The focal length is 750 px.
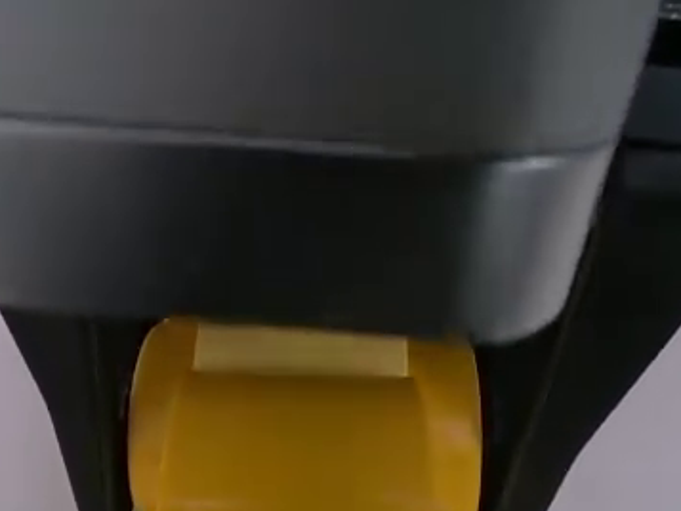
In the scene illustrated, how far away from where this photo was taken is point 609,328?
9.9cm

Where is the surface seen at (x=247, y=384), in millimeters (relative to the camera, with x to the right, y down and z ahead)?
(-13, 17, 98)

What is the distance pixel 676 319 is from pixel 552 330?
0.60 inches

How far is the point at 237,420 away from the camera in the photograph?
9.2 centimetres

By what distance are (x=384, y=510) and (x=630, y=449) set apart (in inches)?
3.12

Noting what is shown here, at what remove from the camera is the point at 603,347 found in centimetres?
10.0

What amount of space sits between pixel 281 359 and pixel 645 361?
49 mm

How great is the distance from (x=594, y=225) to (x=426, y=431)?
3.3 cm

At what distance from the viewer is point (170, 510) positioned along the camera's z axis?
83mm

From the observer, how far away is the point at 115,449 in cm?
11.3

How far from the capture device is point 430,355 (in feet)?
0.372

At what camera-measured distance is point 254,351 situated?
107 mm

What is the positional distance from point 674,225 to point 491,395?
0.129 feet

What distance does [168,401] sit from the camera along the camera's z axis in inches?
4.21

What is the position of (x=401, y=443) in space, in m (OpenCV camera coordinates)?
(0.007, 0.023, 0.091)

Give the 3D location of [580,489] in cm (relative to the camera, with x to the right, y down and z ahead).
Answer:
(4.6, 4.5, 14.3)

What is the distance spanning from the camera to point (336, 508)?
0.084 m
